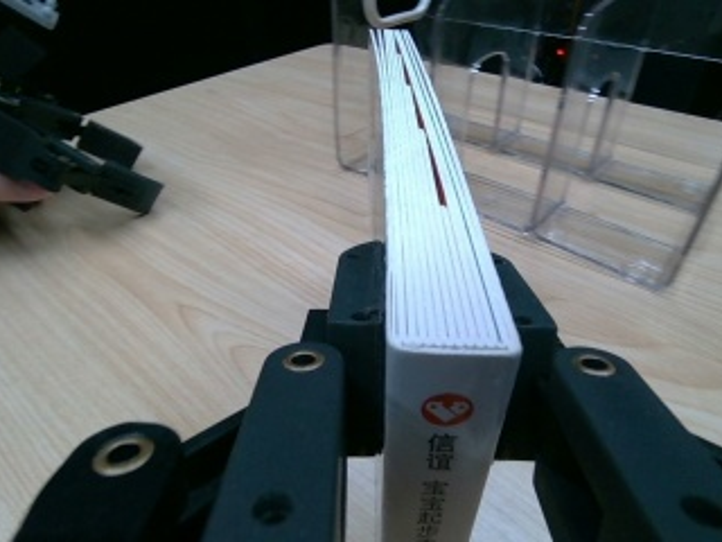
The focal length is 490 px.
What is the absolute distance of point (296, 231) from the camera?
312 mm

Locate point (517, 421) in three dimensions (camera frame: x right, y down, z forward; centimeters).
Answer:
(2.6, 2.5, 7.9)

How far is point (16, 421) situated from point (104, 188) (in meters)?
0.15

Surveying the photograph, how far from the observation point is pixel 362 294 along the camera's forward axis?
0.285 ft

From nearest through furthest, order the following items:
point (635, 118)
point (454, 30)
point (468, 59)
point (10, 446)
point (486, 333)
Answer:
point (486, 333) < point (10, 446) < point (454, 30) < point (468, 59) < point (635, 118)

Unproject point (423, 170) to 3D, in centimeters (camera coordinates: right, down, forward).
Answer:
(1.4, -2.2, 10.6)

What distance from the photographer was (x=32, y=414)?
209 millimetres

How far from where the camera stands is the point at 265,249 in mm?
298

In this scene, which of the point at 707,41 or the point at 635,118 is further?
the point at 635,118

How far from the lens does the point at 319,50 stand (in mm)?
666

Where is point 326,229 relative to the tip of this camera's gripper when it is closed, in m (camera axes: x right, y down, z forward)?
(-0.035, -0.033, 0.202)

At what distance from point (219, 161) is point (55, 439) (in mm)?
251

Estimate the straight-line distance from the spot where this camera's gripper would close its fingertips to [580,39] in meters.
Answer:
0.19

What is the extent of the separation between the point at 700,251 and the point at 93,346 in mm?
336

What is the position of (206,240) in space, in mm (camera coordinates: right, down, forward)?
(-95, -19, 308)

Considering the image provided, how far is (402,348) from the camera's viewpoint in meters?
0.06

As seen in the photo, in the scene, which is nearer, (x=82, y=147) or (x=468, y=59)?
(x=468, y=59)

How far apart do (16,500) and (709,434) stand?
0.26 meters

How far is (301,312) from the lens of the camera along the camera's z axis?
252 mm

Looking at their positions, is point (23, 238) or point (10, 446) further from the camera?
point (23, 238)

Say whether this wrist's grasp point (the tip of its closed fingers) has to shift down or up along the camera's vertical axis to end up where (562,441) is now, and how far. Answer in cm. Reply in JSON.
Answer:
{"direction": "down", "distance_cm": 1.8}

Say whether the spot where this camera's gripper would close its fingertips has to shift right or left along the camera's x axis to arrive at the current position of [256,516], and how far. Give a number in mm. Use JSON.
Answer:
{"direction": "left", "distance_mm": 24}

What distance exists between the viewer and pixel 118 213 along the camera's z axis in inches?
13.27

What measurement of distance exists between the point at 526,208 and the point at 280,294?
0.17m

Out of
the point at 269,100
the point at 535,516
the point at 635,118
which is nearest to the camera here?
the point at 535,516

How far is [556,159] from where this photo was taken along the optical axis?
26.8 cm

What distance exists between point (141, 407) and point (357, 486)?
99mm
